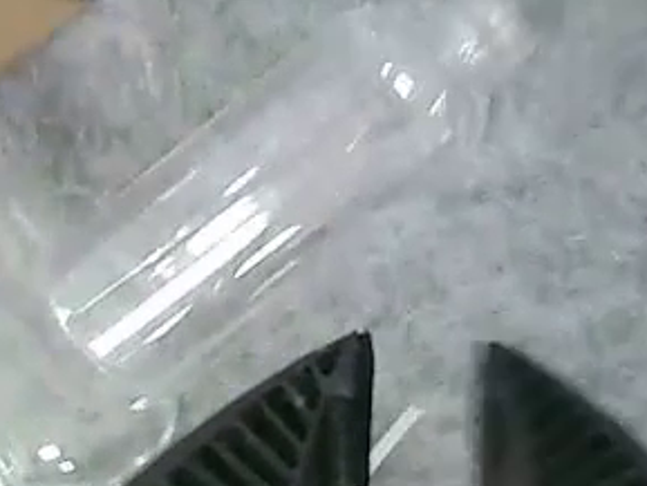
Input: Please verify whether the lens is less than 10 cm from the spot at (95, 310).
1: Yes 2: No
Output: 2
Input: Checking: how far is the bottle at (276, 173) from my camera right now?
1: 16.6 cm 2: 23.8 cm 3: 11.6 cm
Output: 2
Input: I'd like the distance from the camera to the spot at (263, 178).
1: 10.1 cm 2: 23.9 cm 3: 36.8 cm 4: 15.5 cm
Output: 2
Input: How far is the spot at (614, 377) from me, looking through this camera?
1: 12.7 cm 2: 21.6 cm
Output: 2
